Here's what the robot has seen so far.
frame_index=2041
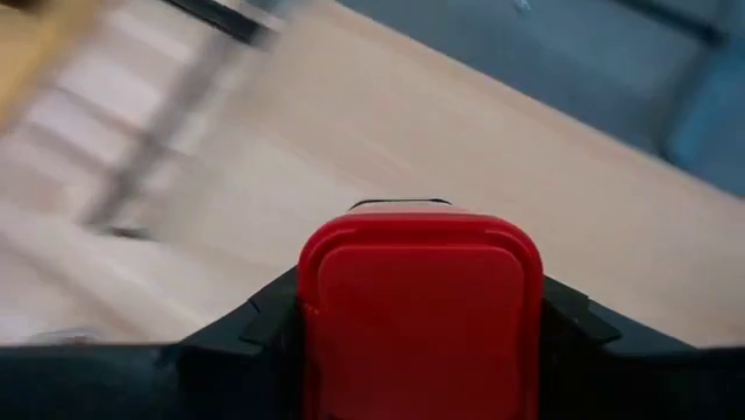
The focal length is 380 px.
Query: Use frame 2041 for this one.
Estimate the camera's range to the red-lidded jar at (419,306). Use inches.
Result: 2.9
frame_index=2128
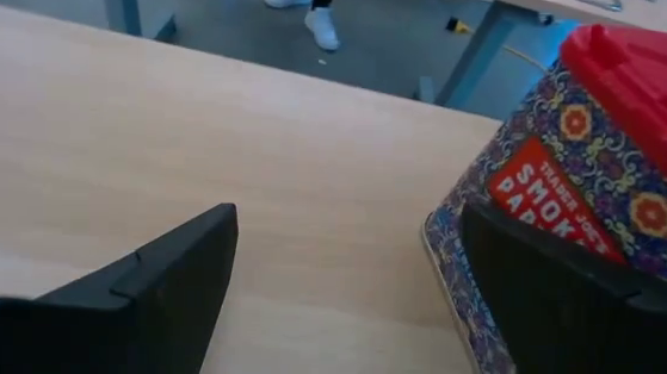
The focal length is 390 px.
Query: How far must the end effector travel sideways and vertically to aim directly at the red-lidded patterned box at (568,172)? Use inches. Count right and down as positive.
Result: 1.7, -1.0
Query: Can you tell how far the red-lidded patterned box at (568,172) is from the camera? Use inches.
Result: 3.2
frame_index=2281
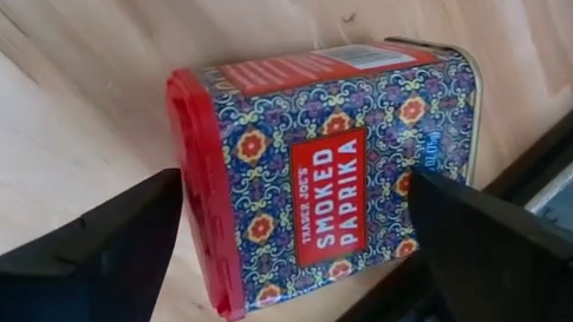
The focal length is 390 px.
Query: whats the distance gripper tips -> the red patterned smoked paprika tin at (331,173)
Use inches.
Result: 0.6
